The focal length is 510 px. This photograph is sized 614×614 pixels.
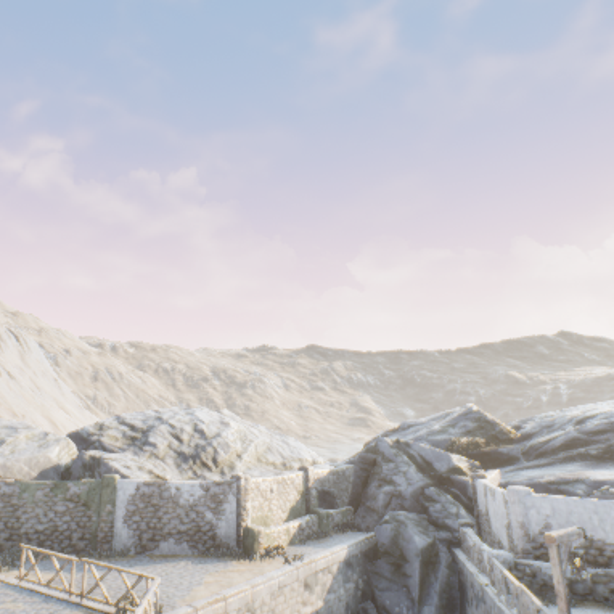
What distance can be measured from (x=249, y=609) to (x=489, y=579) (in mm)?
8784

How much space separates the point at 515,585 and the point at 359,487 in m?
16.0

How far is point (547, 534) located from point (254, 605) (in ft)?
34.7

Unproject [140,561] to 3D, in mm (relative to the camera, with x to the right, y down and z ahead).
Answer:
(-7099, 10514, 21883)

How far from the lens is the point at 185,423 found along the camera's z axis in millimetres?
35451

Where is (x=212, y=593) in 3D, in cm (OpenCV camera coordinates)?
(-333, 956, 1810)

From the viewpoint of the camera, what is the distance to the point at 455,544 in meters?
26.2

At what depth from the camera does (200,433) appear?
34.3m

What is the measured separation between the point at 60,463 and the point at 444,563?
19640mm

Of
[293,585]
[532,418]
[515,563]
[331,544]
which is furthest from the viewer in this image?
[532,418]

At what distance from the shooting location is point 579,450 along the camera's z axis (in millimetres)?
32369

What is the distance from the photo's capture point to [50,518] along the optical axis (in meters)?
23.0

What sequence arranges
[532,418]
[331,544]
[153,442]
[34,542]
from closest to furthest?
[34,542], [331,544], [153,442], [532,418]

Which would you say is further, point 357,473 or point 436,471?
point 357,473

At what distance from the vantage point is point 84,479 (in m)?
23.6

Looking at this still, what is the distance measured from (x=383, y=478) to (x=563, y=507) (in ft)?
36.9

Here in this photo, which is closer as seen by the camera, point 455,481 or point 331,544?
point 331,544

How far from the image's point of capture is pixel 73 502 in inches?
915

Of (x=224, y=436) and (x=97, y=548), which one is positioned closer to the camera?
(x=97, y=548)

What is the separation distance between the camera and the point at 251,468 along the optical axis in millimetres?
32819

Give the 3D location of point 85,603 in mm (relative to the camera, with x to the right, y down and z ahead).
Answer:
(-7097, 9288, 16500)

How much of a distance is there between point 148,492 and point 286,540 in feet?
22.8

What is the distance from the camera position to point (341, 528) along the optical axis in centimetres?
2972
